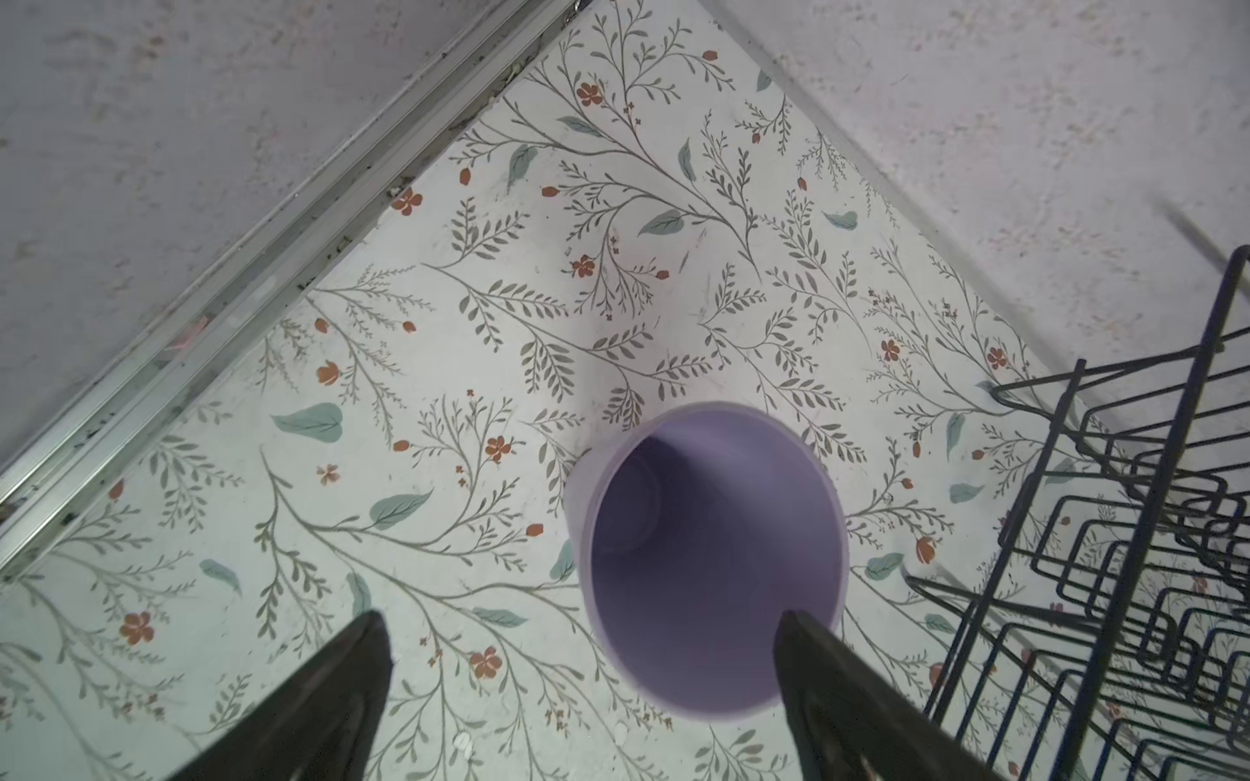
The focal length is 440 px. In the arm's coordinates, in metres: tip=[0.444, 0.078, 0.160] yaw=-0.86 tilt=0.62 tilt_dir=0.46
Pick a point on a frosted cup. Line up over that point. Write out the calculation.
Frosted cup: pixel (700, 500)
Spot straight below the gripper: (534, 523)
Gap right in the picture ≈ 0.078 m
Gap up in the picture ≈ 0.014 m
Picture right, in the arm's axes = (cos(yaw), sin(yaw)) = (cos(-0.86), sin(-0.86)) = (0.652, -0.758)
Picture up, in the arm's axes = (-sin(yaw), cos(yaw)) = (0.758, 0.652)
Move = gap right * picture right + gap up * picture up = 0.078 * (0.652, -0.758) + 0.014 * (0.758, 0.652) = (0.061, -0.050) m
New position = tip + move = (0.444, 0.078) + (0.061, -0.050) = (0.505, 0.028) m
Length of the move = sqrt(0.061^2 + (-0.050)^2) = 0.079 m
Lined up before moving (within 0.02 m)? 0.079 >= 0.02, so no
